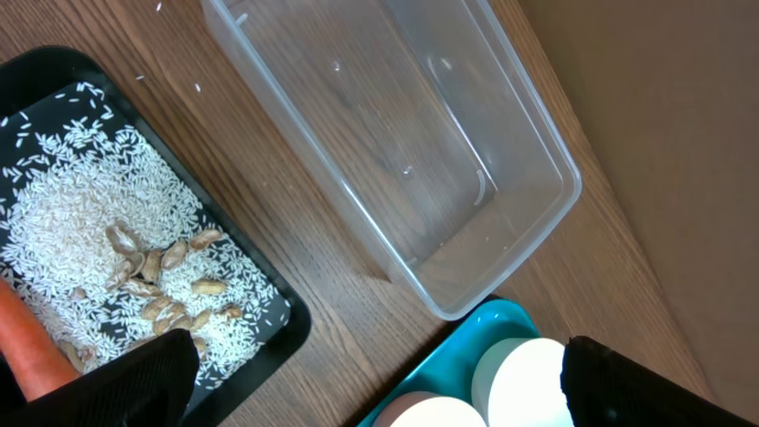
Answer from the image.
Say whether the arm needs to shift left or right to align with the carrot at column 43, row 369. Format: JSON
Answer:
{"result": "left"}
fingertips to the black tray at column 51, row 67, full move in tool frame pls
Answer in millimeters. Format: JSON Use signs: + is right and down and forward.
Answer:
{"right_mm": -222, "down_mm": -48, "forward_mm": 204}
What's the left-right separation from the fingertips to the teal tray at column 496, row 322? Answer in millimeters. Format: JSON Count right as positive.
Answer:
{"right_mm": 126}
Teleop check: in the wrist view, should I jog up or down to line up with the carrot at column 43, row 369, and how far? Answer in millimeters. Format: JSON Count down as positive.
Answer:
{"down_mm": 130}
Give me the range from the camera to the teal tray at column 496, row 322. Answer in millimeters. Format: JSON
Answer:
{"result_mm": 419}
